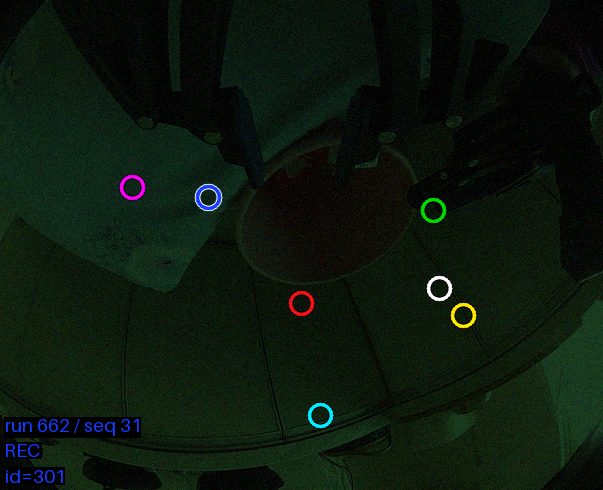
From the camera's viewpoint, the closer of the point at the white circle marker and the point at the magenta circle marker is the point at the magenta circle marker.
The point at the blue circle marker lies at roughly 199 mm from the camera.
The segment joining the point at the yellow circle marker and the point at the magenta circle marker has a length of 678 mm.
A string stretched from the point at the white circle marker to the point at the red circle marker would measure 452 mm.
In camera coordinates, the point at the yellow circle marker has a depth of 455 mm.
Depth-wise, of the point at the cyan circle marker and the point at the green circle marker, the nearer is the point at the cyan circle marker.
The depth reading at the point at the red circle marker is 779 mm.
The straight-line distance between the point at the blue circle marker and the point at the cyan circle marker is 623 mm.
